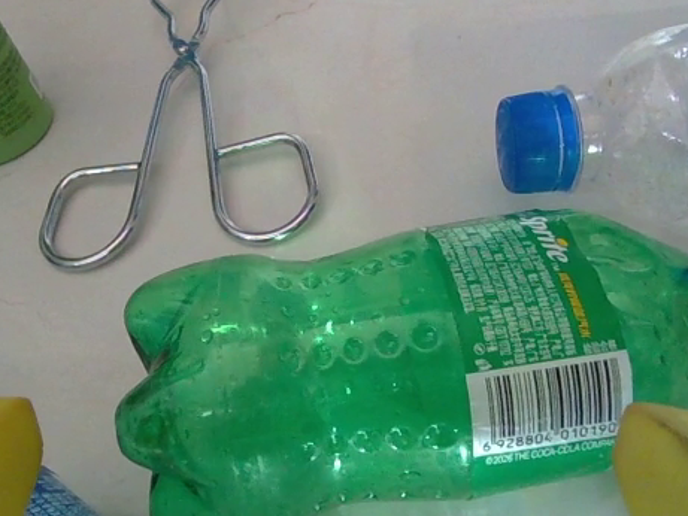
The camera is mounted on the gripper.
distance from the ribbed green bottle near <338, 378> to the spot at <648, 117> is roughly 115 mm
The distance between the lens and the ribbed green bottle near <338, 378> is 113 mm.
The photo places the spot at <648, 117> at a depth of 161 mm.
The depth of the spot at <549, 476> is 119 mm.
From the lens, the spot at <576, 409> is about 112 mm away.
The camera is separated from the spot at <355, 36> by 268 mm.
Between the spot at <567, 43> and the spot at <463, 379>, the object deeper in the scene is the spot at <567, 43>.
